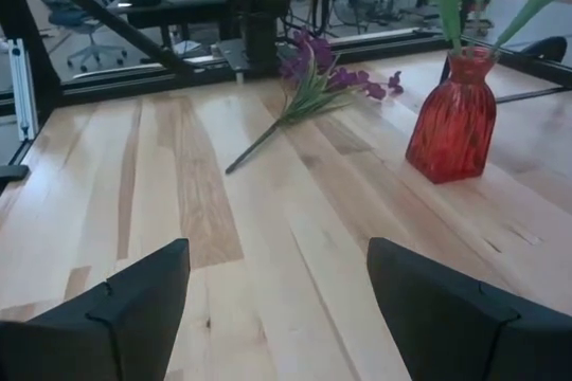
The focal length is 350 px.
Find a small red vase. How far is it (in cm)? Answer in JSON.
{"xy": [447, 152], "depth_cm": 30.7}
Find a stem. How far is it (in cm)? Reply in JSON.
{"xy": [265, 135], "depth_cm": 40.6}
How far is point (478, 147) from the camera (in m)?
0.30
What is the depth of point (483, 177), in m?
0.32
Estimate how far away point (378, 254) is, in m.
0.10
